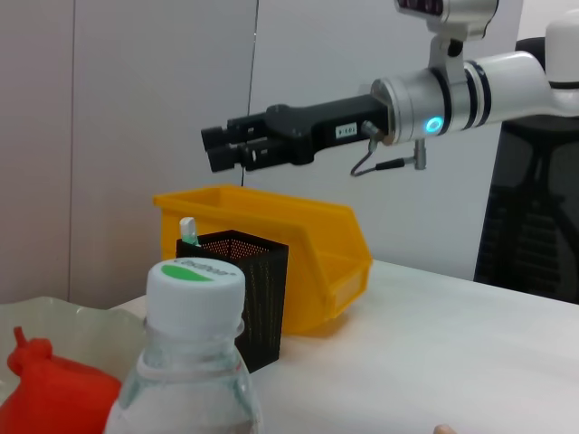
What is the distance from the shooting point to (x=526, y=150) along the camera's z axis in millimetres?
1648

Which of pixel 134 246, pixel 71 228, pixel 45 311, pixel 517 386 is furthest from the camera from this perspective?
pixel 134 246

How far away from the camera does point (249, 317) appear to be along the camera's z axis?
0.460 m

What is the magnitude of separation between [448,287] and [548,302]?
5.14 inches

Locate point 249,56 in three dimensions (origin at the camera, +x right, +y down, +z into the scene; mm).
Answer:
(-56, -267, 907)

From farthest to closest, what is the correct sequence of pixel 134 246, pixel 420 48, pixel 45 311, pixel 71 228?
pixel 420 48 > pixel 134 246 > pixel 71 228 > pixel 45 311

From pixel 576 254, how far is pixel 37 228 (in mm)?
1441

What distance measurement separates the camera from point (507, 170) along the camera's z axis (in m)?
1.673

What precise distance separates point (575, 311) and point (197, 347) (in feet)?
2.271

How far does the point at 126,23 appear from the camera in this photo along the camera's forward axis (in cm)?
62.2

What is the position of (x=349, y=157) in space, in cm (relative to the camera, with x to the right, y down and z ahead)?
(10.8, -10.0, 89.7)

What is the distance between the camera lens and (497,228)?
5.451 ft

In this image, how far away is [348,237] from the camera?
25.29 inches

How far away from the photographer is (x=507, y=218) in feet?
5.411

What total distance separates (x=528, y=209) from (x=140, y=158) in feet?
4.248

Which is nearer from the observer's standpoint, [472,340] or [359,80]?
[472,340]

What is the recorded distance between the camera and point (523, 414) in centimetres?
45.8

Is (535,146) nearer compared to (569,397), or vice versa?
(569,397)

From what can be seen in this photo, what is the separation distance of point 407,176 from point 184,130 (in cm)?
35.4

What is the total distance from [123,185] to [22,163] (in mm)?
150

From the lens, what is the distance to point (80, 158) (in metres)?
0.590

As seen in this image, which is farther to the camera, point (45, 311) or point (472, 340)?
point (472, 340)

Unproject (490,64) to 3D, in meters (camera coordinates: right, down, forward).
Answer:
(0.150, -0.112, 0.402)
